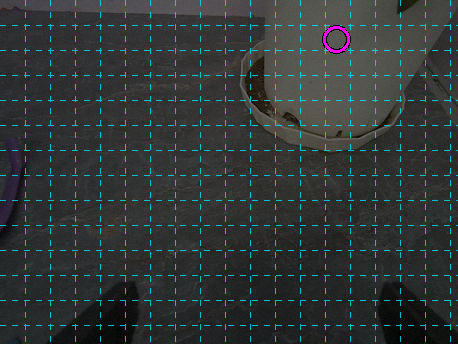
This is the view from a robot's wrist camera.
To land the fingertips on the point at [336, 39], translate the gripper 4.9 centimeters to the right, 7.4 centimeters up and 11.4 centimeters forward.
